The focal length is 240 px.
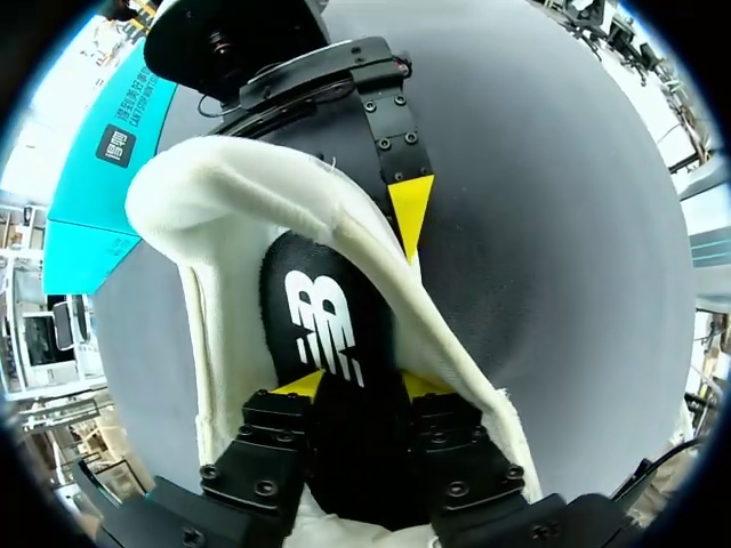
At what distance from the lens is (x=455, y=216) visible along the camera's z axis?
132 millimetres

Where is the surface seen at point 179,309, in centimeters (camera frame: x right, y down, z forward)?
(-16.6, 2.7, 17.1)

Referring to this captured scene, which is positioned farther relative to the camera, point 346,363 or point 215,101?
point 215,101

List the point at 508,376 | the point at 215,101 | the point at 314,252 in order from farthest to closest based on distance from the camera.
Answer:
1. the point at 215,101
2. the point at 508,376
3. the point at 314,252

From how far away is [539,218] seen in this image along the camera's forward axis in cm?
12.1

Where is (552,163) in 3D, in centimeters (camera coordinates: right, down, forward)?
(13.5, -8.3, 11.9)

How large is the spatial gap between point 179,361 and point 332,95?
0.810 ft

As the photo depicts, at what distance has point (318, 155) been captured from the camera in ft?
0.49

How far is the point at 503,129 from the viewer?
4.98 inches

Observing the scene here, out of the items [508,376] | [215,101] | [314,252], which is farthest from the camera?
[215,101]

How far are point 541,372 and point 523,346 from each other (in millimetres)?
26

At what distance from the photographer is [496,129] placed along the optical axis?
0.418 ft

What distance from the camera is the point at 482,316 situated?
0.13 m

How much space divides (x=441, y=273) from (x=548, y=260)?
7.4cm

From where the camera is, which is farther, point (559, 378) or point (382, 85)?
point (559, 378)

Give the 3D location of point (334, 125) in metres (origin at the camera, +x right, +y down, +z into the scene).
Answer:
(-0.021, -0.112, 0.148)

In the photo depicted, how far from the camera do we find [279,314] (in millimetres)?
104

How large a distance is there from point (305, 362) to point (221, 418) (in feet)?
0.16

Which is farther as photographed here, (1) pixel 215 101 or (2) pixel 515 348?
(1) pixel 215 101

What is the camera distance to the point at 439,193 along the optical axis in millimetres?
134

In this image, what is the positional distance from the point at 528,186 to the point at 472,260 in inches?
2.68

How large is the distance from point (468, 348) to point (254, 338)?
0.376ft

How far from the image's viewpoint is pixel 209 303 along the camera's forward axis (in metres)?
0.07
